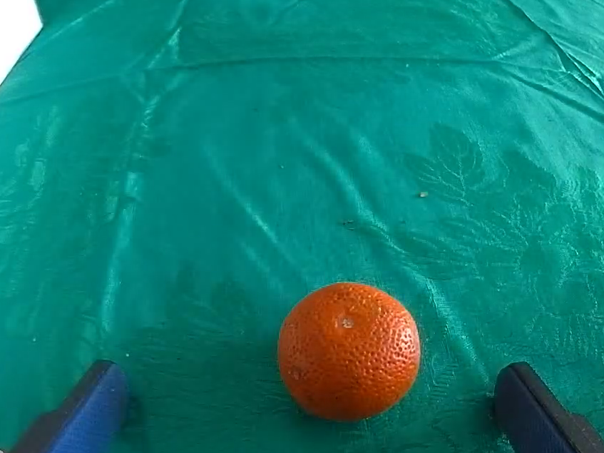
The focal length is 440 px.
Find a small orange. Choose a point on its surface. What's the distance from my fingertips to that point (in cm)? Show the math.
Where the fingertips would meet: at (308, 356), depth ≈ 13.1 cm
Small orange: at (347, 340), depth ≈ 9.4 cm
Forward = object depth - fingertip depth = 9.4 - 13.1 = -3.7 cm
Right of the fingertips ≈ 0.9 cm
Down from the fingertips ≈ -1.3 cm
Distance = √(forward² + right² + down²) = √((-3.7)² + 0.9² + (-1.3)²) = 4.0 cm
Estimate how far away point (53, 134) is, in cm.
17.6
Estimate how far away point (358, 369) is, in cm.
9.2
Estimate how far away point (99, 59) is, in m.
0.215
